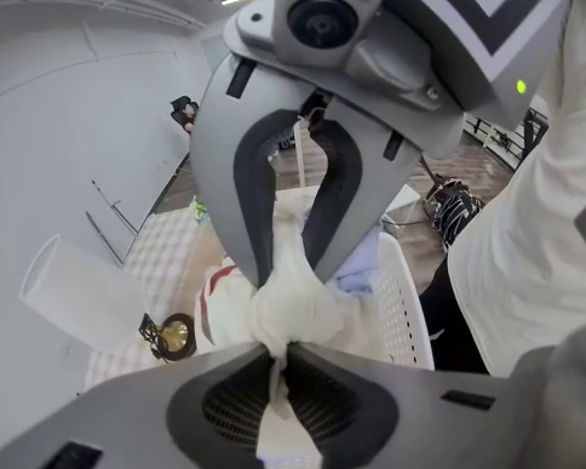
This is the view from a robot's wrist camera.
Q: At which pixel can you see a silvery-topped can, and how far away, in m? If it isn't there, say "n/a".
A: n/a
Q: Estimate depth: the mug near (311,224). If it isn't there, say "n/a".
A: n/a
Q: Give me the range from the camera to the point at (419,286).
A: 1.19 m
Q: Where in the image do you see a cream-white cloth, and how far from the camera (in m)? If it isn't there, say "n/a".
A: (296,303), 0.09 m
Q: Camera distance of the point at (392,330)?
A: 0.26 m
